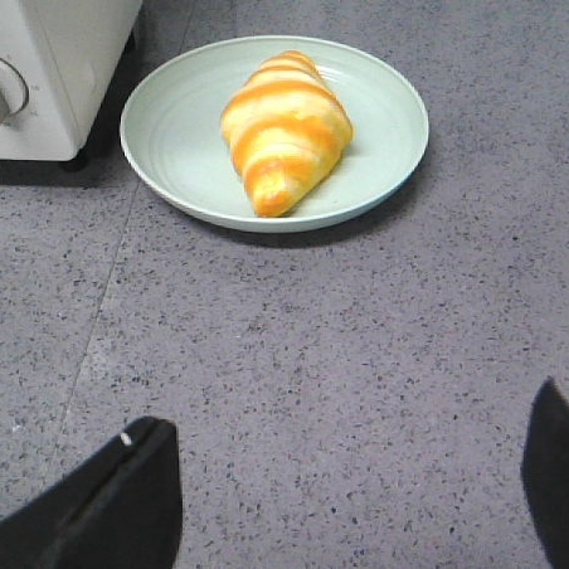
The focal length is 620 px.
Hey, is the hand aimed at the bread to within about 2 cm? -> no
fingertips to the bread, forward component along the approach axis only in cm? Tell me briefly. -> 27.8 cm or so.
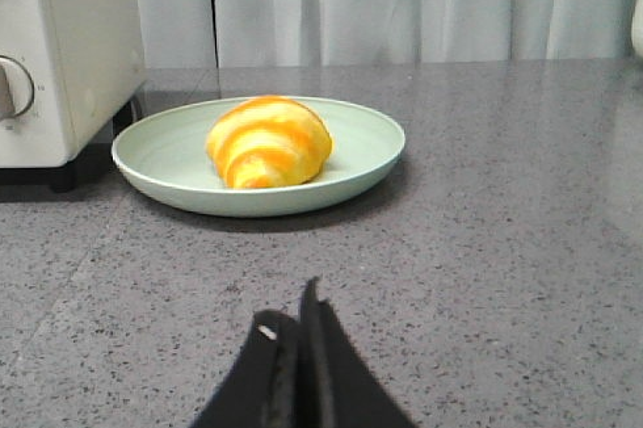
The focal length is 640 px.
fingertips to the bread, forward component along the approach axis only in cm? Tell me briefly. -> 27.8 cm or so.
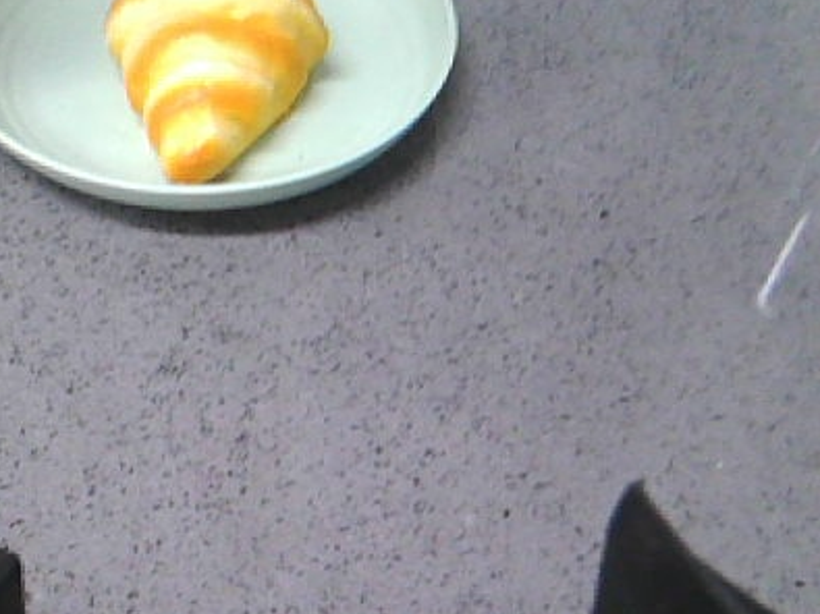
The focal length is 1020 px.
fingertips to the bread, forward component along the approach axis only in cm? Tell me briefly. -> 27.8 cm or so.
